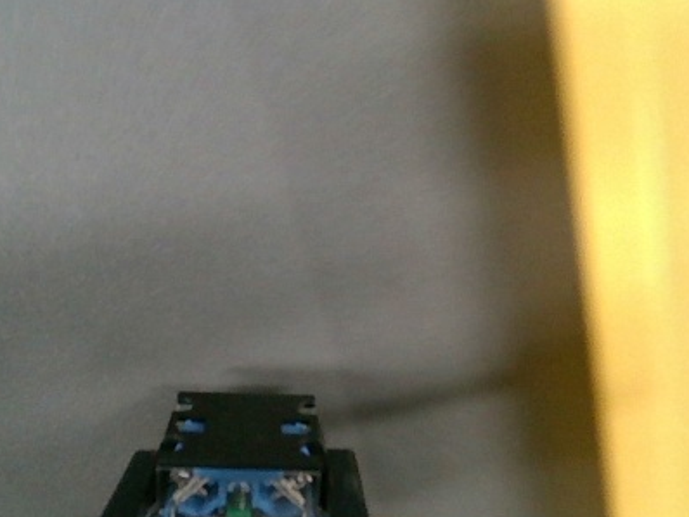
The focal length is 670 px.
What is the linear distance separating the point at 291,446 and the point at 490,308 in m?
0.062

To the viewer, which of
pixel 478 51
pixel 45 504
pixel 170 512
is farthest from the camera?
pixel 45 504

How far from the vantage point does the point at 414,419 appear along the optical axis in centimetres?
18.0

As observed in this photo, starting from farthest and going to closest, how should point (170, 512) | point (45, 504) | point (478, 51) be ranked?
point (45, 504), point (478, 51), point (170, 512)

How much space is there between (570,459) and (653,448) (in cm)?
2.9

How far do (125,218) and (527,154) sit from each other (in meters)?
0.094

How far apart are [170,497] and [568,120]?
119mm

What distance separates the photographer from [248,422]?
0.149 metres

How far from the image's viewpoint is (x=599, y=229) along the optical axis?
143 millimetres

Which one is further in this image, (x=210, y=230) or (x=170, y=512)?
(x=210, y=230)

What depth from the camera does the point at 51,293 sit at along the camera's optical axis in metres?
0.157

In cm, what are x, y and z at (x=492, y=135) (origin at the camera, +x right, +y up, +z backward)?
(3.3, 2.8, -15.6)

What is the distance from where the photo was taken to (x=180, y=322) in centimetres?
16.4

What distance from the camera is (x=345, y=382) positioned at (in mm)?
175

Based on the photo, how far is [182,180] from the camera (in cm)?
15.2

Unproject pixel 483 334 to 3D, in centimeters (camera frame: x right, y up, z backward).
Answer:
(3.5, -1.9, -17.4)

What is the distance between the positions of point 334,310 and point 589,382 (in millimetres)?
70

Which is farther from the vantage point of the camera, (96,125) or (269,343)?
(269,343)

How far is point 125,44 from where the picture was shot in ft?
0.462

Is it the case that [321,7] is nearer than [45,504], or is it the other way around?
[321,7]

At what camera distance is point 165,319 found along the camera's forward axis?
0.163m

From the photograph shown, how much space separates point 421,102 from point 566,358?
3.04 inches

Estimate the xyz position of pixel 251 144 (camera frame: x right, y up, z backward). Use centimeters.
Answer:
(-2.1, 2.6, -15.1)
